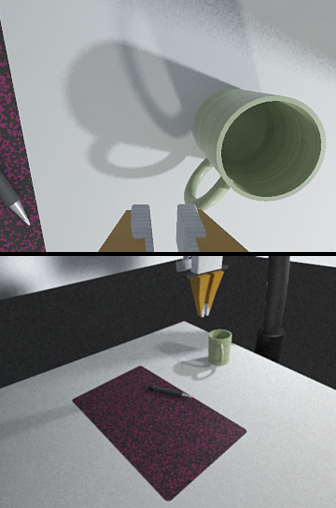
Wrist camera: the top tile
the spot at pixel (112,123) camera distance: 10.8 inches
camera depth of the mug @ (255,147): 11.2 inches
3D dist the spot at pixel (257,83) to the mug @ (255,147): 2.2 inches
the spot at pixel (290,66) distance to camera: 11.0 inches
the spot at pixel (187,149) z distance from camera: 11.2 inches
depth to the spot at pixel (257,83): 11.0 inches
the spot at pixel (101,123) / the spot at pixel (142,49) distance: 2.9 inches
